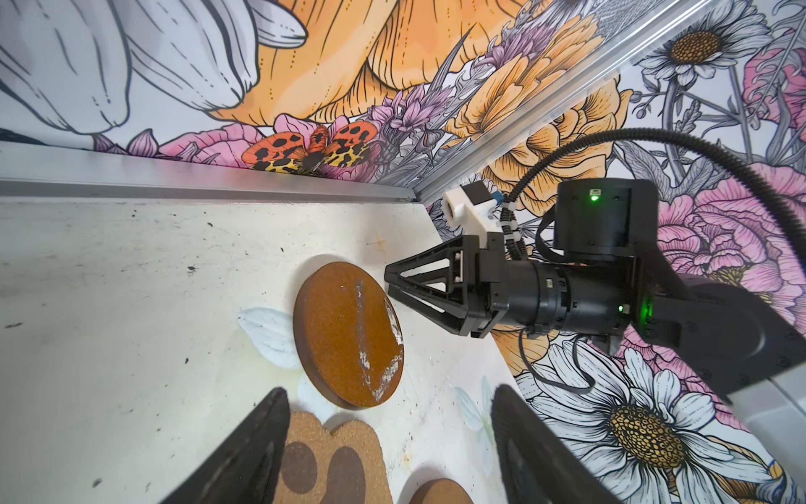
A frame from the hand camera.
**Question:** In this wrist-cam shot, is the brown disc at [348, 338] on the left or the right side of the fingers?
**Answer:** The brown disc at [348, 338] is positioned to the gripper's left.

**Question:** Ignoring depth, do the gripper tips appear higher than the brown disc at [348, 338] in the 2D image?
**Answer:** No.

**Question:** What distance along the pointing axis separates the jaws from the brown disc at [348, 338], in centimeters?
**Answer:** Looking down the gripper's axis, the fingertips are behind the brown disc at [348, 338] by 10.2 centimeters.

